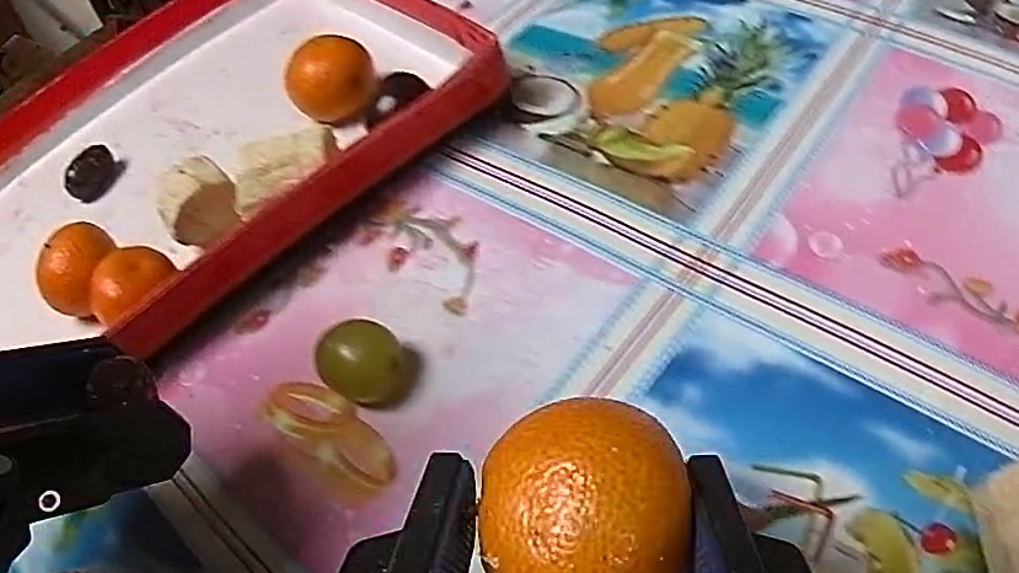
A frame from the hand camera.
To bring the orange at (586, 503) to the mandarin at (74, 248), is the motion to the right or to the left in the image?
A) right
B) left
B
quick one: does the mandarin move right or left to get to the green fruit at (361, 359)?
A) left
B) right
B
Which direction in the image, down or up, should the mandarin be moved toward the green fruit at (361, 359)?
A) up
B) down
B
Is the green fruit at (361, 359) too wide to grasp if the fingers open to 1 cm?
A) Yes
B) No
A
The orange at (586, 503) stays where it is. Does the mandarin need to move up or down in the image to get there?
A) down
B) up
A
